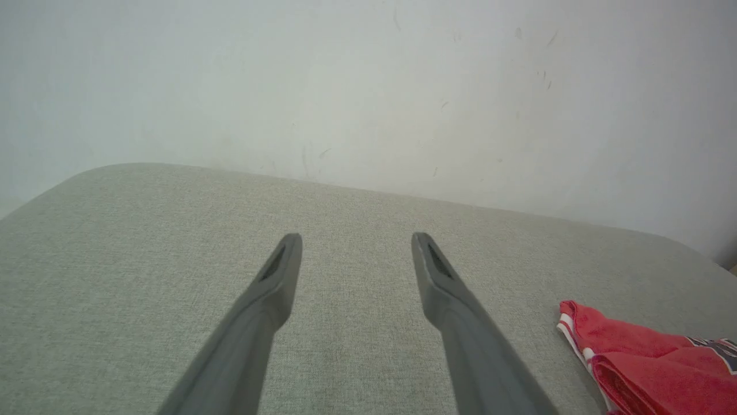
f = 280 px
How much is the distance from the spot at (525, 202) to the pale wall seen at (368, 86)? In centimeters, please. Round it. 44
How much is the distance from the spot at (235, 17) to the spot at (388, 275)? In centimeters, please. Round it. 44
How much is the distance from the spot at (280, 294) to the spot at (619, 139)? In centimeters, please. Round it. 76
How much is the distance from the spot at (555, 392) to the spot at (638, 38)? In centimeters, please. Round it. 61
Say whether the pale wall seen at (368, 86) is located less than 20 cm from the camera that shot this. No
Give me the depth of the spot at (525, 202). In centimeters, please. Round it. 64
